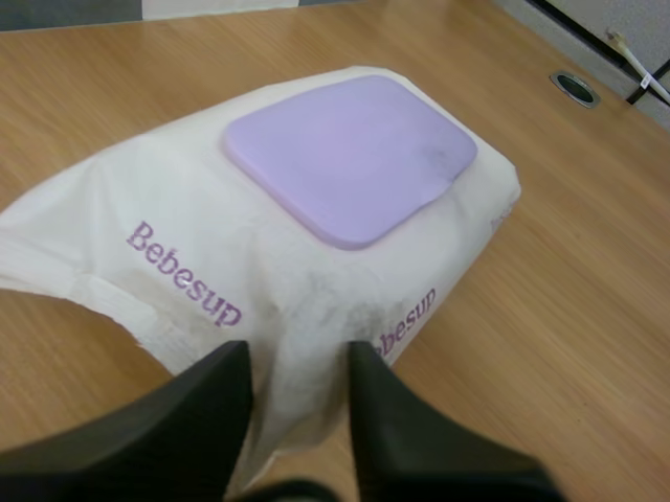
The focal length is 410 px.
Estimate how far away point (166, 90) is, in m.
0.249
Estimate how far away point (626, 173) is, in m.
0.435
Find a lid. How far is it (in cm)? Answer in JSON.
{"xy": [351, 157], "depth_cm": 15.1}
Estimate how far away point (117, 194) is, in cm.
11.9
